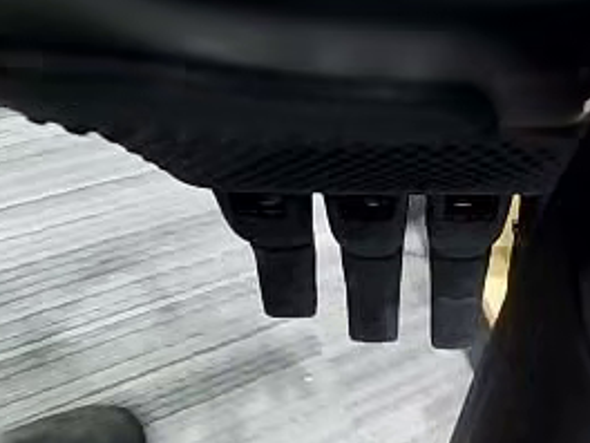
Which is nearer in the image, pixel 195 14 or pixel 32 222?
pixel 195 14

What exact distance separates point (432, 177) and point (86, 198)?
21.12 inches

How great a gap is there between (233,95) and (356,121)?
0.010 m

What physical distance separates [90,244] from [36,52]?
1.765 feet

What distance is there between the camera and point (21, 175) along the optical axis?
1.918 ft

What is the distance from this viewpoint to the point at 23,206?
0.580m

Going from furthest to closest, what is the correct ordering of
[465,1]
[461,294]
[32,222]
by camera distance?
[32,222] → [461,294] → [465,1]

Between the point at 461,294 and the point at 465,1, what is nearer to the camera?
the point at 465,1

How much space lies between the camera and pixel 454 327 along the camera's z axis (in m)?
0.167

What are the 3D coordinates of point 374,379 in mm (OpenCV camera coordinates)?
(73, 146, 618)

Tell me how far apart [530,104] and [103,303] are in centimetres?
55.0

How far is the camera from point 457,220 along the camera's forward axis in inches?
5.21

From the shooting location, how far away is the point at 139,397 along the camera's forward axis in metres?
0.567

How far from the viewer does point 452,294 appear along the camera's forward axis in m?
0.158

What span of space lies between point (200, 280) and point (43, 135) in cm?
16.0

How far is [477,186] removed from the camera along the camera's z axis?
8.4 centimetres

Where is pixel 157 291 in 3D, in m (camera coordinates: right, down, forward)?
(-0.108, 0.060, 0.587)

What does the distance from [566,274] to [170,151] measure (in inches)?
1.96

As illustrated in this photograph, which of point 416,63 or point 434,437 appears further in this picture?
point 434,437

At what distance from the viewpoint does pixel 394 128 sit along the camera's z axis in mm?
62

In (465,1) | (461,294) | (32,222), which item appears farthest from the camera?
(32,222)

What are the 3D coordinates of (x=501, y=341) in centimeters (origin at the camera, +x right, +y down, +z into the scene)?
(2.0, 1.1, 6.2)

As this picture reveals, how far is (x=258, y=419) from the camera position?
0.586 m
